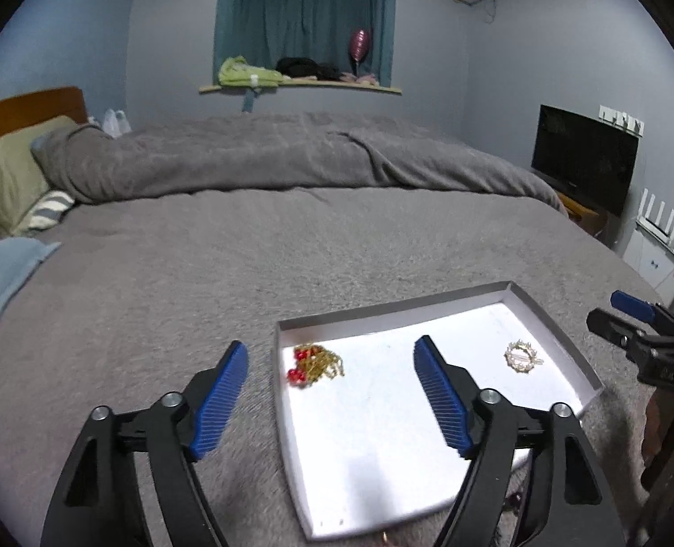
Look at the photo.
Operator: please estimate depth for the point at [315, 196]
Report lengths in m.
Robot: about 0.606 m
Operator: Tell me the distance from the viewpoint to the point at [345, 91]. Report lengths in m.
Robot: about 1.859 m
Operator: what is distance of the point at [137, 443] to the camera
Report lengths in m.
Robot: about 0.054 m
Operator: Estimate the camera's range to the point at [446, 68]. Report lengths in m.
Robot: about 1.816 m
